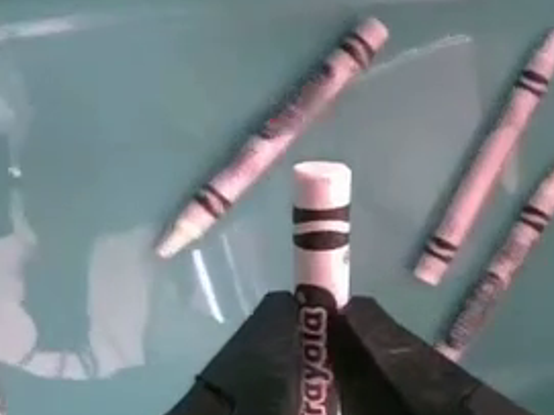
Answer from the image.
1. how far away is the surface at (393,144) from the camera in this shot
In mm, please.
213 mm
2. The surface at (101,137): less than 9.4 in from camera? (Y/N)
Y
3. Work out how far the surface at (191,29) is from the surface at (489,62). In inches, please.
4 in
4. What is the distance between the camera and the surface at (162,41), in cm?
19 cm
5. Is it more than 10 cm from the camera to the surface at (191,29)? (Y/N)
Y
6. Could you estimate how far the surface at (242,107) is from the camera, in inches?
8 in
